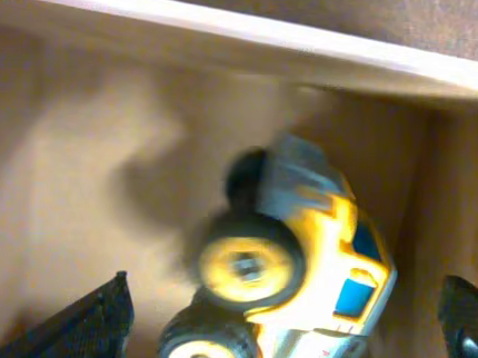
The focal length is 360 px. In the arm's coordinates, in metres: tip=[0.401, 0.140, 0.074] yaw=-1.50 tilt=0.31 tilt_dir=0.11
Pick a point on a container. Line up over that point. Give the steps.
Container: at (256, 35)
Where the gripper would land: (276, 276)
Error right in the image ≈ -0.004 m
Error up in the image ≈ 0.062 m
Image right, in the arm's axes = (cos(yaw), sin(yaw)) = (cos(-1.50), sin(-1.50)) = (0.071, -0.997)
Image up, in the arm's axes = (-sin(yaw), cos(yaw)) = (0.997, 0.071)
Move = error right * image right + error up * image up = -0.004 * (0.071, -0.997) + 0.062 * (0.997, 0.071) = (0.062, 0.008) m
Goal = tip + move = (0.401, 0.140) + (0.062, 0.008) = (0.463, 0.148) m
Length of the move = sqrt(0.062^2 + 0.008^2) = 0.063 m
Lined up already (within 0.02 m)? 0.063 >= 0.02, so no
